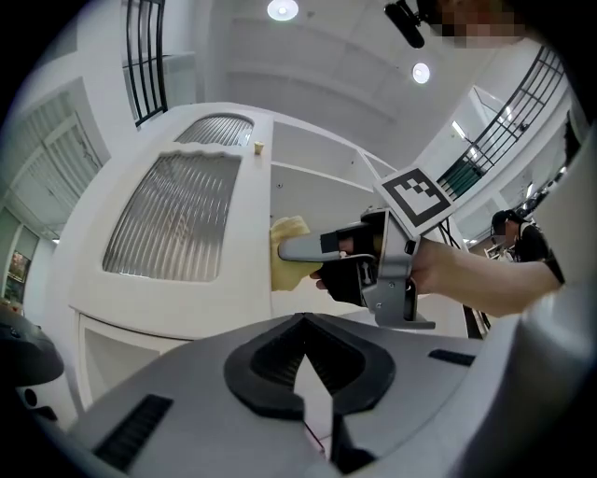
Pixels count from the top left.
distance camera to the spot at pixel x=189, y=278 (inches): 5.1
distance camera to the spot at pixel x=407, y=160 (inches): 143.9
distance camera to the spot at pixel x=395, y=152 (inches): 143.2
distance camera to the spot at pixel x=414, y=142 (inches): 123.1
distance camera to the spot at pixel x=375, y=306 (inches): 4.6
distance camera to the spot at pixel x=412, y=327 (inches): 3.7
